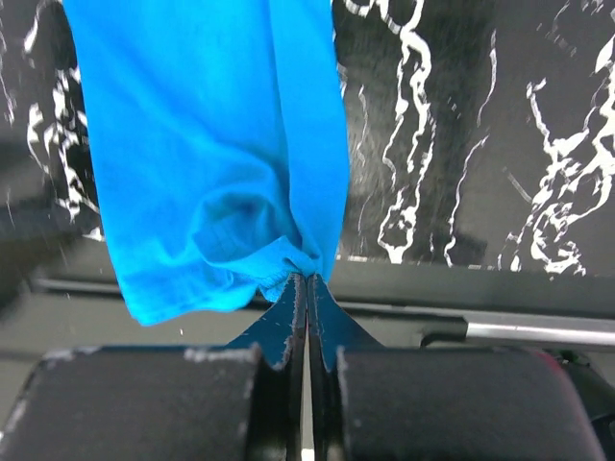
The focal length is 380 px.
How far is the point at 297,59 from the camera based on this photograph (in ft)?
0.700

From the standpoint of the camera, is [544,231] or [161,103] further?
[544,231]

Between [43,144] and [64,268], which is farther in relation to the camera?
[64,268]

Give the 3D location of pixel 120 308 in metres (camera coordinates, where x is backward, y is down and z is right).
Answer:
(-0.267, 0.053, -0.136)

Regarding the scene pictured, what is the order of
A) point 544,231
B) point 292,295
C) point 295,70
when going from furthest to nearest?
point 544,231
point 295,70
point 292,295

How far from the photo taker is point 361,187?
0.809 feet

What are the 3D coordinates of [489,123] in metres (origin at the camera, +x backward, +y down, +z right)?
(-0.236, -0.070, 0.113)

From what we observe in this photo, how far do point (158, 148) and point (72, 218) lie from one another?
0.082 m

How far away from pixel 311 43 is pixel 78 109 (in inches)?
5.92

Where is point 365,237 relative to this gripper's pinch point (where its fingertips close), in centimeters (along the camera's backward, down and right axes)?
(-10.6, -1.7, 3.8)

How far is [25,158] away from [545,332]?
380mm

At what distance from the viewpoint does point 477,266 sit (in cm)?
26.1

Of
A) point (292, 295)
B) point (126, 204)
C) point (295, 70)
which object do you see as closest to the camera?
point (292, 295)

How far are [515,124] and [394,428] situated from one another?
0.835 ft

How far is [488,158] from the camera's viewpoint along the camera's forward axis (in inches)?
9.53

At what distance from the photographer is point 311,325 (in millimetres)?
95

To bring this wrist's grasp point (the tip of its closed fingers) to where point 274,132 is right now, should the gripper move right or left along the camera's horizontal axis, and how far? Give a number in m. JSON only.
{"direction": "left", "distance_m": 0.020}

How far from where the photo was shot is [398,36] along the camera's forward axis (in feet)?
0.731

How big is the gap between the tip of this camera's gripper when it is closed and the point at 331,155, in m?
0.095

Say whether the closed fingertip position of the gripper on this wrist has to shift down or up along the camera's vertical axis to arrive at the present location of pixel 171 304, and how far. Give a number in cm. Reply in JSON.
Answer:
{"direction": "down", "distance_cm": 2.5}

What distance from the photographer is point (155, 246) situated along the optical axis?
0.236 m

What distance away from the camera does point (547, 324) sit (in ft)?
0.915

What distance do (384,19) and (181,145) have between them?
14.3cm

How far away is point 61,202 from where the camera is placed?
248mm

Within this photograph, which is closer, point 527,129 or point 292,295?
point 292,295

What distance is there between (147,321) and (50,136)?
13.3 centimetres

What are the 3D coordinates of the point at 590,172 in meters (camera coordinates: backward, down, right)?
(-0.244, -0.041, 0.183)
